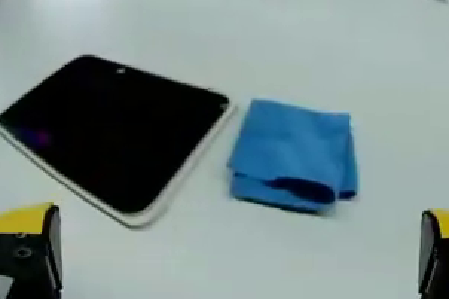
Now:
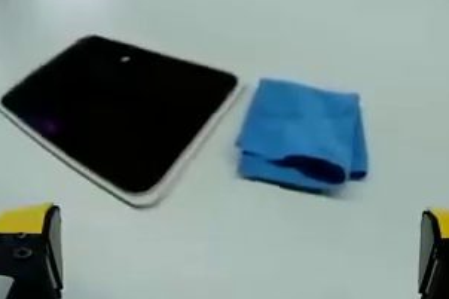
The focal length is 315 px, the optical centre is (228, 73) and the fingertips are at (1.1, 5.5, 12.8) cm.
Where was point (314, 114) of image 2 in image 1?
[305, 134]
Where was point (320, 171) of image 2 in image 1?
[310, 192]
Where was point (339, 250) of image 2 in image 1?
[330, 267]
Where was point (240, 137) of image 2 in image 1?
[231, 158]
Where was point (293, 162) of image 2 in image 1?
[284, 184]
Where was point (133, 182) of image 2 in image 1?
[127, 203]
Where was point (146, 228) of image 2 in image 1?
[141, 247]
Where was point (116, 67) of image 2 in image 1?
[110, 86]
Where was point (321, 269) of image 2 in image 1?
[312, 286]
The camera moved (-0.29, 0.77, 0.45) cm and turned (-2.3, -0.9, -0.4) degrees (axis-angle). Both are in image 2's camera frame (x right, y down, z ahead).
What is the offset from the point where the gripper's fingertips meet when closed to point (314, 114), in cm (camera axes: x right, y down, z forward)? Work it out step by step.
In image 1: (305, 134)
Lens distortion: small
Without the rotation = (305, 134) rotated by (2.3, 0.9, 0.4) degrees = (309, 122)
Disparity in y = 122 - 114 = 8 px, too small to triangulate
Depth by eye: about 25.1 cm
Right of the camera: about 7.1 cm
Down from the camera: about 3.4 cm
From the fingertips = (right, down, depth) - fingertips = (7.1, 3.4, 25.1) - (1.1, 5.5, 12.8) = (6.0, -2.1, 12.3) cm
Would closing now pinch that exact spot? no
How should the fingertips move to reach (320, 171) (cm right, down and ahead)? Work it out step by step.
In image 1: (310, 192)
Lens distortion: too large to triangulate
Depth by eye: about 20.4 cm
Right of the camera: about 6.4 cm
Down from the camera: about 6.8 cm
From the fingertips = (right, down, depth) - fingertips = (6.4, 6.8, 20.4) - (1.1, 5.5, 12.8) = (5.3, 1.3, 7.6) cm
Would closing now pinch that exact spot? no
